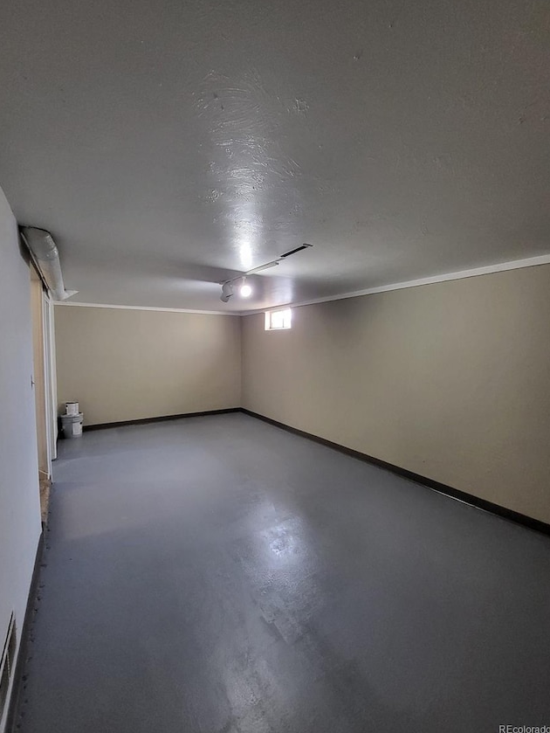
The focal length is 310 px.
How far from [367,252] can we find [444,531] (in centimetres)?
236

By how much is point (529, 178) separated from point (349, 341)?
3.01 m

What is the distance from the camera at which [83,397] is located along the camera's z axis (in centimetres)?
545

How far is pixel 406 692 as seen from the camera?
1.35 metres

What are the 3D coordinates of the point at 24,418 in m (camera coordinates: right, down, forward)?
(-1.53, 0.32, 1.88)

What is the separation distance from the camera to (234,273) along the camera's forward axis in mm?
3123

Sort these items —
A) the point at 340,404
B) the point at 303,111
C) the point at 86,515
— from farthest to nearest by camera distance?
the point at 340,404, the point at 86,515, the point at 303,111

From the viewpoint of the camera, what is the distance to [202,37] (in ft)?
2.32

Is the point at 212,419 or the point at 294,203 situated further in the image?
the point at 212,419

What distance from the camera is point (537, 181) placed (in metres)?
1.34

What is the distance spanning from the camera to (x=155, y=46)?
73 cm

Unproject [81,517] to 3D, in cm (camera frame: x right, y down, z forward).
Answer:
(-171, 134, 273)

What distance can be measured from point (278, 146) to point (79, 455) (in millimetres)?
4623

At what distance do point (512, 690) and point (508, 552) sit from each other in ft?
3.84

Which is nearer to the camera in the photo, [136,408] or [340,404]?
[340,404]

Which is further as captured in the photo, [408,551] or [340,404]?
[340,404]

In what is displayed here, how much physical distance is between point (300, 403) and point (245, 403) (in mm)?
2043

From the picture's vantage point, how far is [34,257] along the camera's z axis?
83.5 inches

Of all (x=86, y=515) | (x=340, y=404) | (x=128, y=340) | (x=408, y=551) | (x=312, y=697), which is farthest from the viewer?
(x=128, y=340)

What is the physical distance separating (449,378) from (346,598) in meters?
2.26

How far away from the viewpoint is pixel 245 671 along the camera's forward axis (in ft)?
4.68

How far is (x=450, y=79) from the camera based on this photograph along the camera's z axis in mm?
820

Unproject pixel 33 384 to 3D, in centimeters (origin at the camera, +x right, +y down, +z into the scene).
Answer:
(-188, 14, 239)
